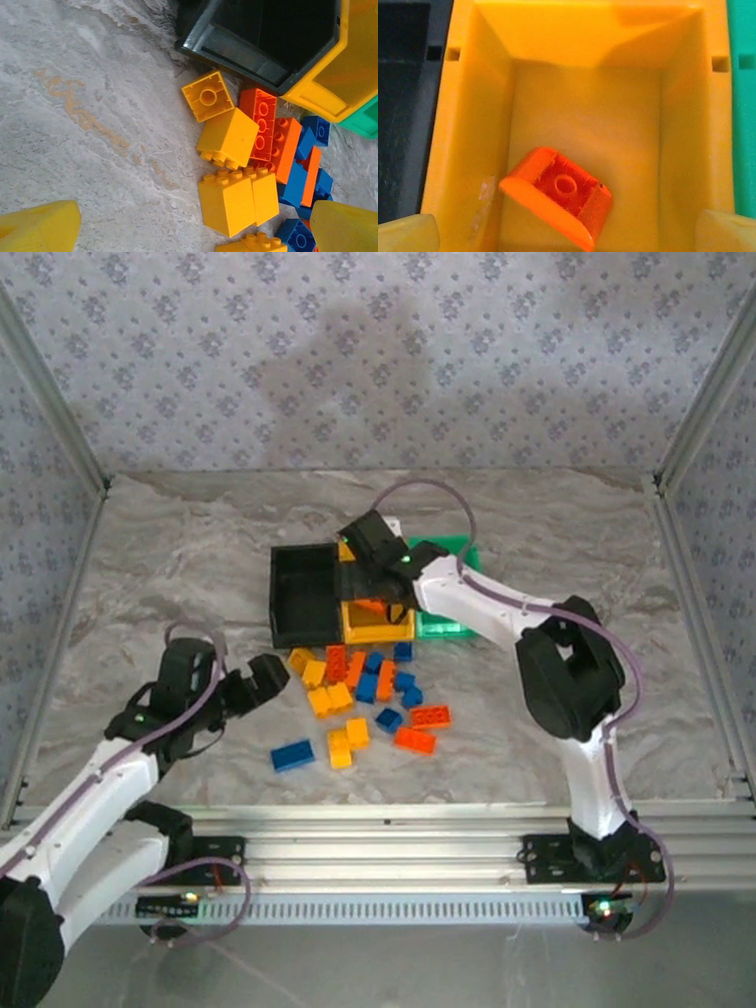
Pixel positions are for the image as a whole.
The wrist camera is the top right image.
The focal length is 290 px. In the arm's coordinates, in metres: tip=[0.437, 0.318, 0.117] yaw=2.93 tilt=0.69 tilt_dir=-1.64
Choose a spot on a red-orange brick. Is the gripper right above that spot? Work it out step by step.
Red-orange brick: at (559, 194)
Where the gripper would land: (578, 213)
Gap right in the picture ~ -0.009 m
Gap up in the picture ~ 0.009 m
Picture right, in the arm's axes = (cos(yaw), sin(yaw)) = (cos(2.93), sin(2.93)) = (-0.978, 0.210)
Picture up, in the arm's axes = (-sin(yaw), cos(yaw)) = (-0.210, -0.978)
Move = gap right * picture right + gap up * picture up = -0.009 * (-0.978, 0.210) + 0.009 * (-0.210, -0.978) = (0.007, -0.011) m
Target = tip + move = (0.437, 0.318) + (0.007, -0.011) = (0.444, 0.307) m
Length of the move = sqrt(0.007**2 + (-0.011)**2) = 0.013 m
Lined up (within 0.02 m)? 0.013 < 0.02, so yes
